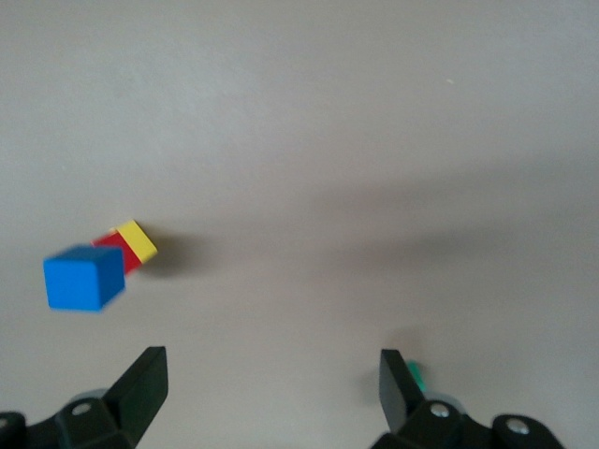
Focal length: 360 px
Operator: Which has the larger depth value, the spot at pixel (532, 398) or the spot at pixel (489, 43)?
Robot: The spot at pixel (532, 398)
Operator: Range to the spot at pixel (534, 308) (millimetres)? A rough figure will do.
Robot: 479 mm
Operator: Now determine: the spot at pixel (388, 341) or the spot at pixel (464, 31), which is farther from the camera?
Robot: The spot at pixel (388, 341)
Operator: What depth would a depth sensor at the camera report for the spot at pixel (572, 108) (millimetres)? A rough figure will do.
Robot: 415 mm
